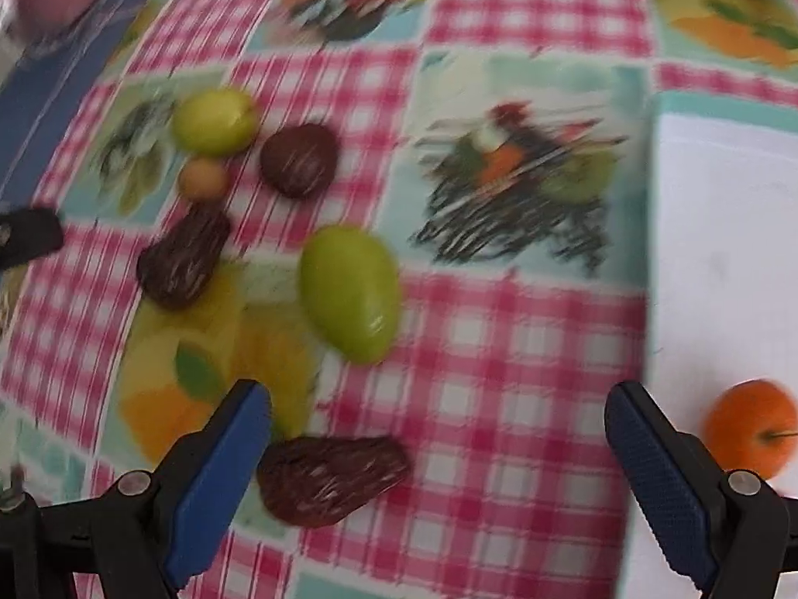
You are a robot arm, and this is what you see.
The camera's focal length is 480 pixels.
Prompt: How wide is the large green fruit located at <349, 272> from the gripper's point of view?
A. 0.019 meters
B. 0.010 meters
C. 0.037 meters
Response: C.

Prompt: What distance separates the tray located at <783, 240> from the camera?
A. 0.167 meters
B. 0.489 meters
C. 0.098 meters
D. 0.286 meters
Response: A.

